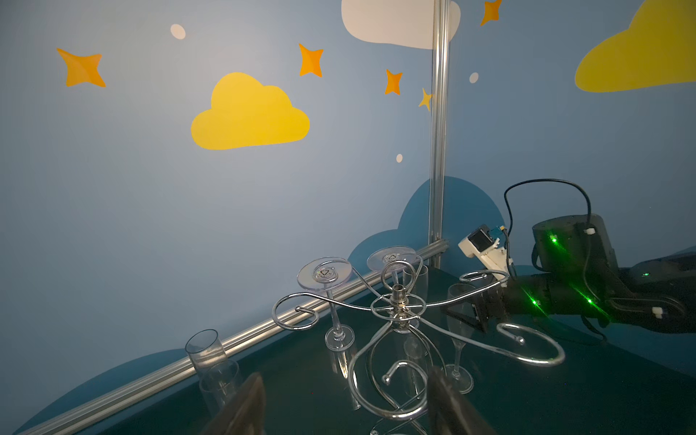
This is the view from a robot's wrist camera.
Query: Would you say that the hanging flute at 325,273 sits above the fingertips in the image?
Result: Yes.
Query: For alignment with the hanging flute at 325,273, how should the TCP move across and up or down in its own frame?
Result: 1.8 centimetres to the left / 8.2 centimetres down.
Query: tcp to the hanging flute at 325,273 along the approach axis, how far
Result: 19.7 centimetres.
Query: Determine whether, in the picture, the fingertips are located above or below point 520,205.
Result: Below.
